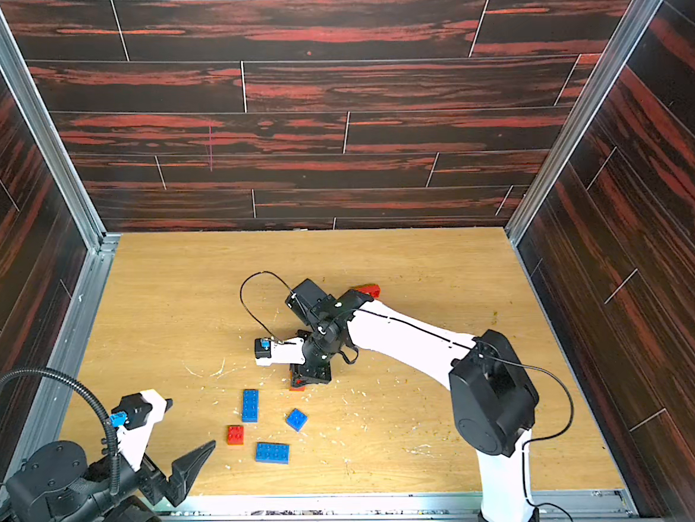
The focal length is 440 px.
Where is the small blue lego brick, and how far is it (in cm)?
(297, 418), 88.4 cm
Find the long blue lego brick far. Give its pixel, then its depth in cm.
(249, 410), 89.5 cm
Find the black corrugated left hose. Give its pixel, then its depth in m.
(0, 381), 0.485 m
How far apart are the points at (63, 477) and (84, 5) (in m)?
0.796
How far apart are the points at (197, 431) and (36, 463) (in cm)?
47.0
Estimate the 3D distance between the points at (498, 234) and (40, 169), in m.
1.198
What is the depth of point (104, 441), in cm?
50.4
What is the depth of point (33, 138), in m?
0.973
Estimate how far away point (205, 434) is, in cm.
88.7
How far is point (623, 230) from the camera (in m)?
0.852
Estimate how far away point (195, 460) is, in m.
0.550
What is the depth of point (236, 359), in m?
0.993
